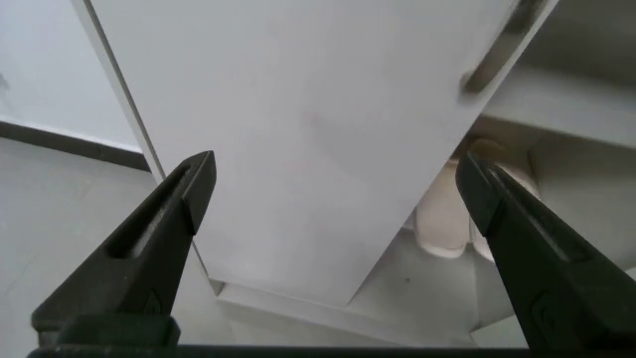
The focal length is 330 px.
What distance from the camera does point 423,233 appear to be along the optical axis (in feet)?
1.46

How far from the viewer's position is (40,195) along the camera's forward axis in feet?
2.56

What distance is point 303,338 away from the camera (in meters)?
0.62

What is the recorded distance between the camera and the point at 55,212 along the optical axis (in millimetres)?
780

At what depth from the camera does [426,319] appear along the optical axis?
557mm

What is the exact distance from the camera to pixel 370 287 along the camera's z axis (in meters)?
0.59

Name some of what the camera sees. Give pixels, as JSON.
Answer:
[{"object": "beige slippers", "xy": [464, 217]}]

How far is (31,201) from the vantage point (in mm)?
783

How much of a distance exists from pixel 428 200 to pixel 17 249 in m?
0.88

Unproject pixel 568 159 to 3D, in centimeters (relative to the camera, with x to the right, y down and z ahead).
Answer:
(34.8, -2.6, 44.4)

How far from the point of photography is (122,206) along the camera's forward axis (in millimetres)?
763

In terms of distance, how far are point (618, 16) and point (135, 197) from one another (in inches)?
33.31

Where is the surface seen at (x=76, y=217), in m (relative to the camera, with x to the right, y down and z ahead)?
(-0.577, 0.093, 0.776)
